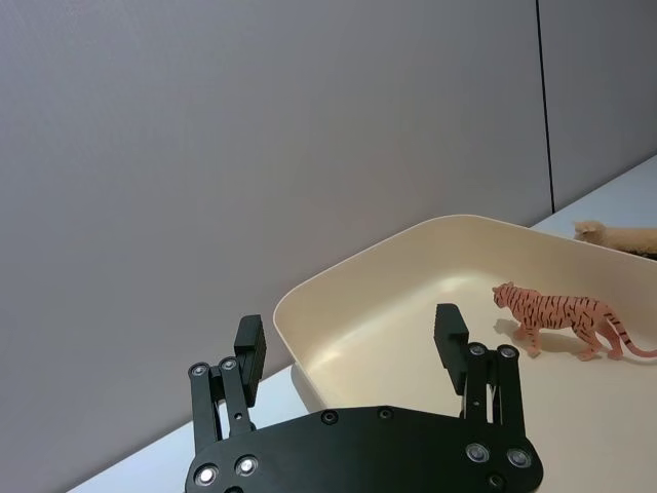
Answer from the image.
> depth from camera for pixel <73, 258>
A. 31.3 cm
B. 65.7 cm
A
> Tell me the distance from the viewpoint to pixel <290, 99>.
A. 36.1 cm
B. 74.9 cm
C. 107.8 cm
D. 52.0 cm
A
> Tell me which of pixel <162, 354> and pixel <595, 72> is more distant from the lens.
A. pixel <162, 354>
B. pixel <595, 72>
B
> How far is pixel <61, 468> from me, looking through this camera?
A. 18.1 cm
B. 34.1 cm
B
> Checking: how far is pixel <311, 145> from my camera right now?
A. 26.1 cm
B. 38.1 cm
B
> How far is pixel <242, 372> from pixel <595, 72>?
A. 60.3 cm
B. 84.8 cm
A
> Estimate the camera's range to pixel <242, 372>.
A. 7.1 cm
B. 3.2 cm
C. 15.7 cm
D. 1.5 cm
C
